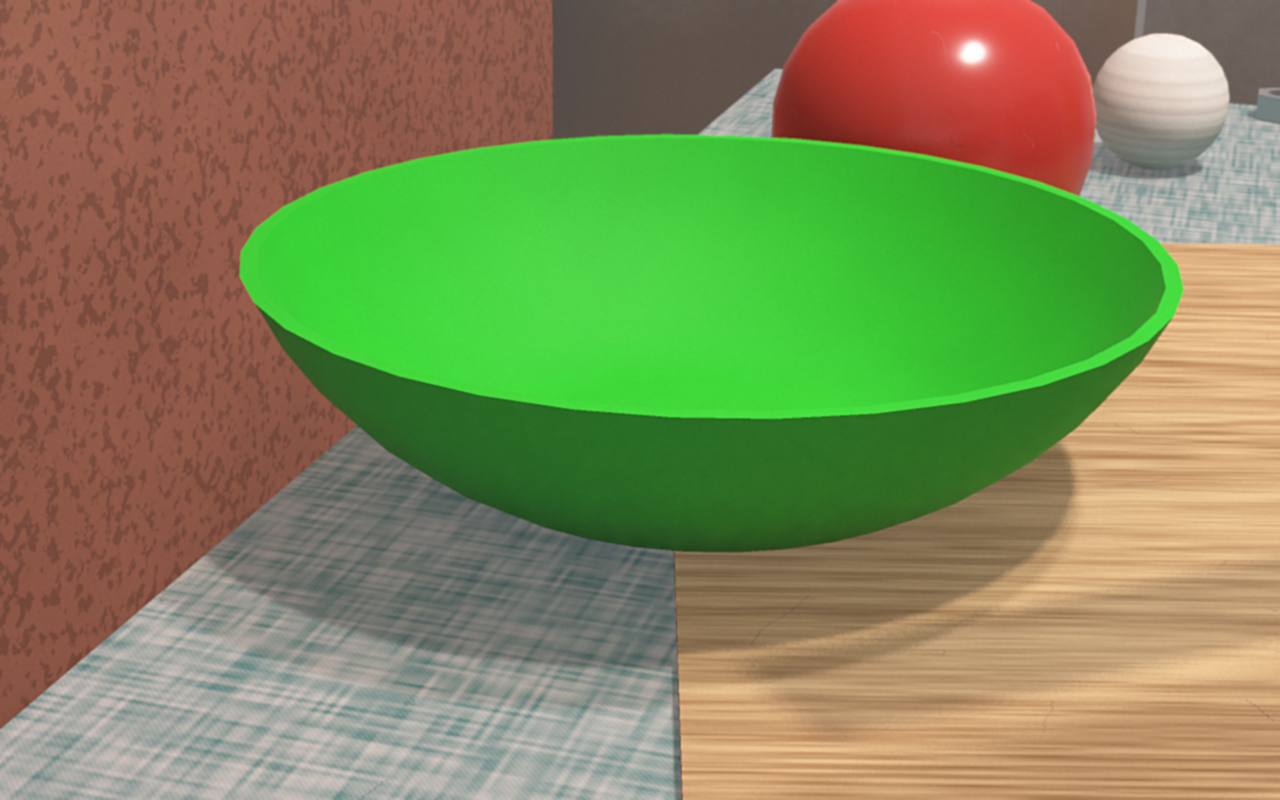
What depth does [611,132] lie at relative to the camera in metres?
2.064

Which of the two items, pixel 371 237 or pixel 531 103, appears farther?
pixel 531 103

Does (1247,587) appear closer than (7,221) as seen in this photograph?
Yes

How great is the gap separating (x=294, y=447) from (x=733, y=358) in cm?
20.6

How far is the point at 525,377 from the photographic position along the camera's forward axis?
403mm

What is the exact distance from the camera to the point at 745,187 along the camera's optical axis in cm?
43.5

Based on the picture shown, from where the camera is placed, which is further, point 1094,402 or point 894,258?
point 894,258

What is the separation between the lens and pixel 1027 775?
0.907 ft

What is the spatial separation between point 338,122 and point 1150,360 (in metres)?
0.261

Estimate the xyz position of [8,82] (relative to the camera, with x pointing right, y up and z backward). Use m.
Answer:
(-0.135, 0.068, -0.425)

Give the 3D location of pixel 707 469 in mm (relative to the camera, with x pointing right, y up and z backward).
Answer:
(10, -10, -292)

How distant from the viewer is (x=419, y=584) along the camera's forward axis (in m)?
0.334

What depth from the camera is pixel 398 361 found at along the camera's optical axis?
0.383 meters

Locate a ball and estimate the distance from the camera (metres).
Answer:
(1160,101), 0.572 metres

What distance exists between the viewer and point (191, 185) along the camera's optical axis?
1.659 feet

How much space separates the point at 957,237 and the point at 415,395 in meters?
0.155

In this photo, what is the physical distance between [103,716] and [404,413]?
63 mm

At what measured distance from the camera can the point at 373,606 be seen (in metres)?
0.327
